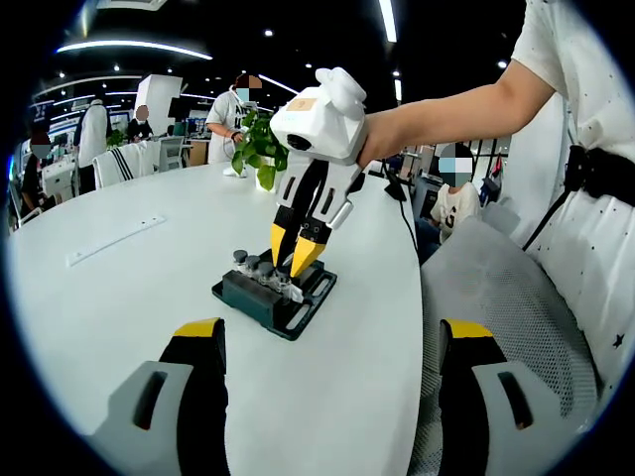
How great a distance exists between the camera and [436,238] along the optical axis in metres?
1.084

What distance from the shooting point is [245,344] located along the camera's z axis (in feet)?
0.644

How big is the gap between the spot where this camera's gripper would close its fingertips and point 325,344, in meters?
0.128

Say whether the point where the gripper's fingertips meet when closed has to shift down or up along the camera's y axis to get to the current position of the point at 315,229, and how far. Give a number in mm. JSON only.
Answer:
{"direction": "up", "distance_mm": 62}

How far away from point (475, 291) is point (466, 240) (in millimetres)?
119

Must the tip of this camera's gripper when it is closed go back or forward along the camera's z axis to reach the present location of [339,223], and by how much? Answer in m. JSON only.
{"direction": "forward", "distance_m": 0.089}

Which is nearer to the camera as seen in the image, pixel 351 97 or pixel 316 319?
pixel 351 97

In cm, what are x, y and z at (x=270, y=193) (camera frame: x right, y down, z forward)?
(-20.9, -14.0, 72.7)

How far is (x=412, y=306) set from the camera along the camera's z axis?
308 millimetres

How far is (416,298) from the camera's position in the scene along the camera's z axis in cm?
33.0

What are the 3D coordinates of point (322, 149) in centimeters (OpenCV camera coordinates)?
(-0.5, -7.2, 17.0)

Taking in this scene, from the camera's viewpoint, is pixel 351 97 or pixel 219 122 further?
pixel 219 122

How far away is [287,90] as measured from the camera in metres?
4.702

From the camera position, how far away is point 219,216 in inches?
18.68

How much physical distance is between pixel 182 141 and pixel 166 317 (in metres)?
3.287

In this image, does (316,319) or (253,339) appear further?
(316,319)

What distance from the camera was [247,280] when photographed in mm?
233

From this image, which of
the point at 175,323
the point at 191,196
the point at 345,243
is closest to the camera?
the point at 175,323

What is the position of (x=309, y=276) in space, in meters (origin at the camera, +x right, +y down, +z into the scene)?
(-0.028, 0.063, 0.300)

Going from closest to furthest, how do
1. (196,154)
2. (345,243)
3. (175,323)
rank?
(175,323) < (345,243) < (196,154)

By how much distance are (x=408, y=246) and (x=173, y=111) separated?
4.231 meters

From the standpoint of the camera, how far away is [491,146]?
10.139 feet

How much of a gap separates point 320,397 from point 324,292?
161 mm

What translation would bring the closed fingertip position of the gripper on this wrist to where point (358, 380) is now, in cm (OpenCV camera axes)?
(2.8, 9.8, 6.6)

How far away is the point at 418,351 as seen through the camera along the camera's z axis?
0.734 feet

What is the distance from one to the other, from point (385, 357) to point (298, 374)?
0.106 metres

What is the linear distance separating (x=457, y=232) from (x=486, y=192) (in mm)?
2433
